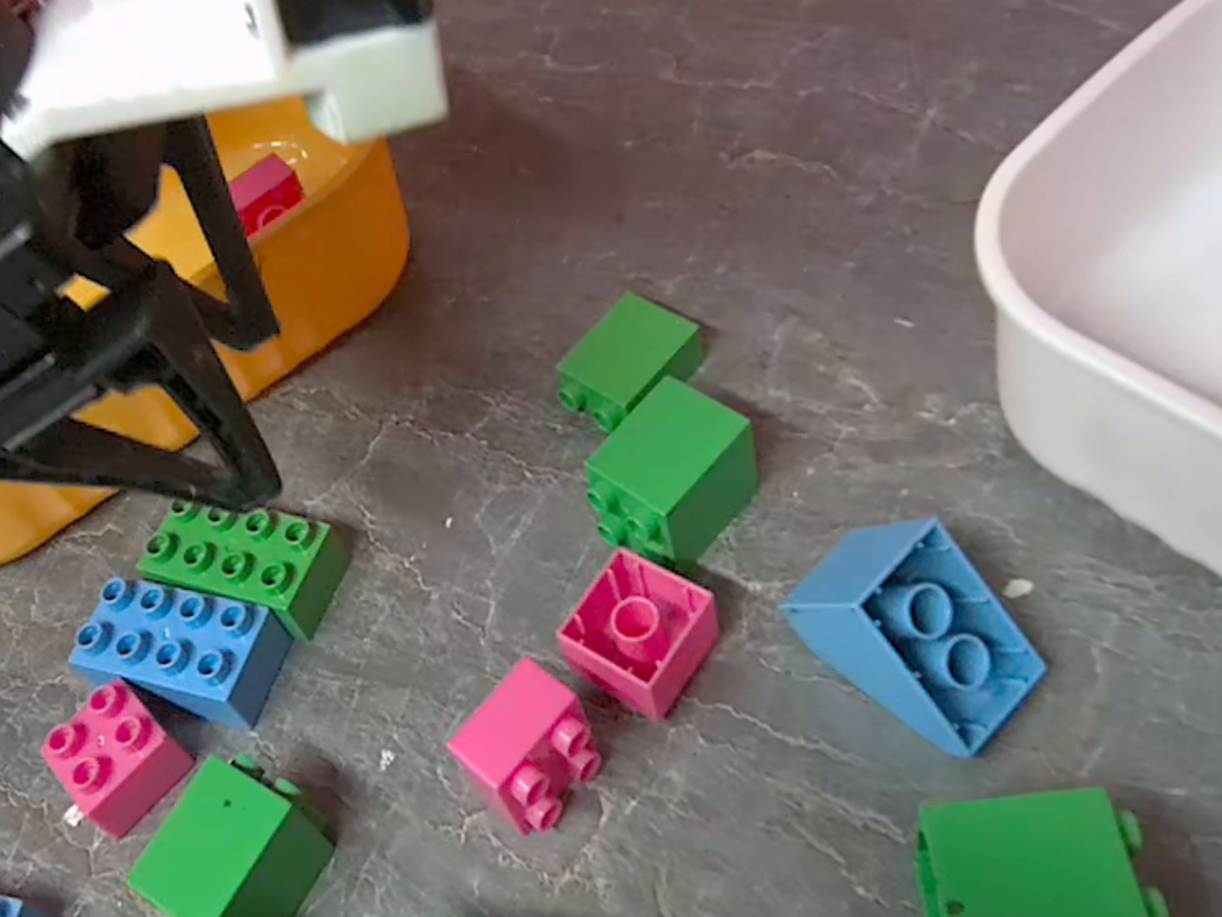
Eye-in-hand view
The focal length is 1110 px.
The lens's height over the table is 283 millimetres.
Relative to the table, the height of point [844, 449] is 0 millimetres.
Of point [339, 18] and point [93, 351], point [93, 351] is lower.
